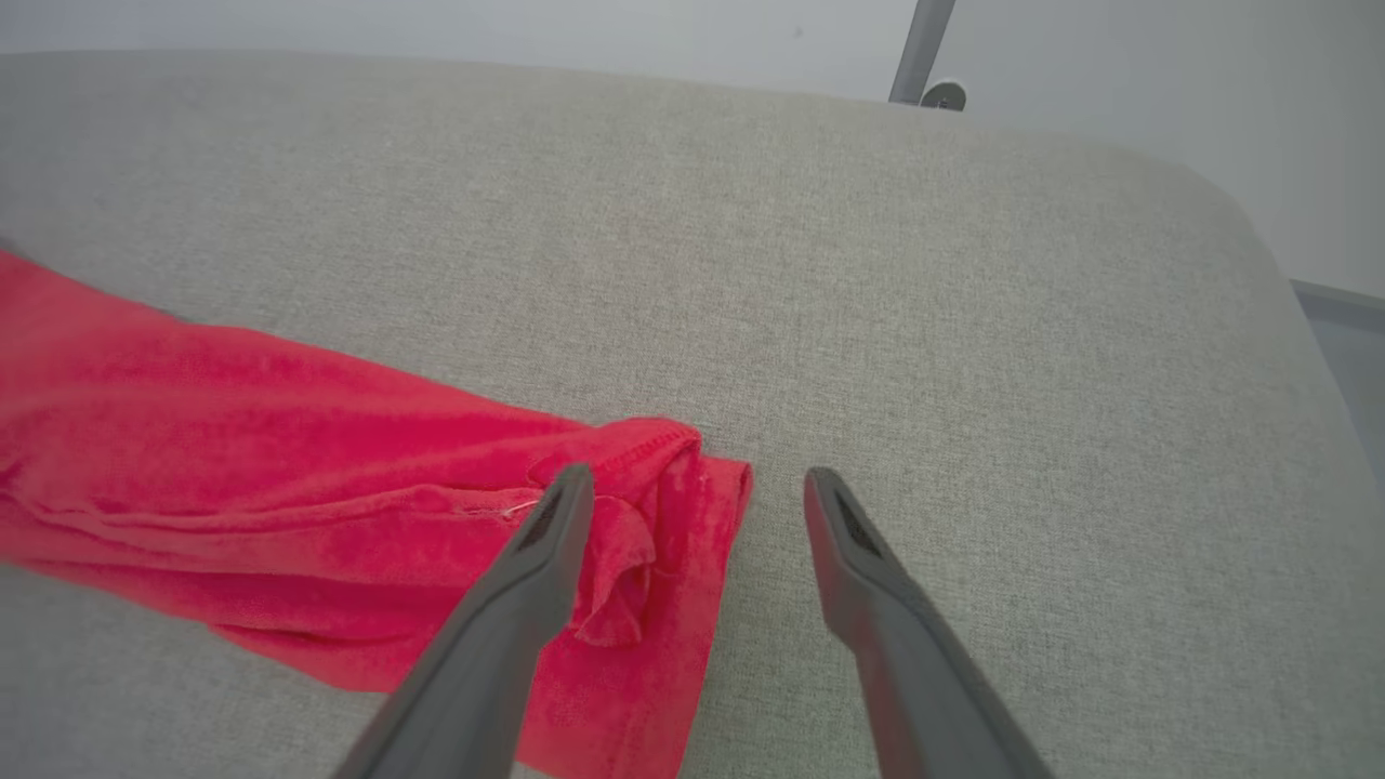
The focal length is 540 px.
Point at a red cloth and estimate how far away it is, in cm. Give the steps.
Position in the image: (256, 483)
Edge pixels: (301, 668), (376, 366)
Apparent span = sqrt((376 - 301)**2 + (668 - 366)**2) = 311 px
Actual span ~ 10.4 cm
Distance = focal length * actual span / apparent span = 540 * 10.4 / 311 = 18.1 cm
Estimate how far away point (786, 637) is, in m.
0.18
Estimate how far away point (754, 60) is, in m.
0.52
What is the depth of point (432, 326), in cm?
23.2
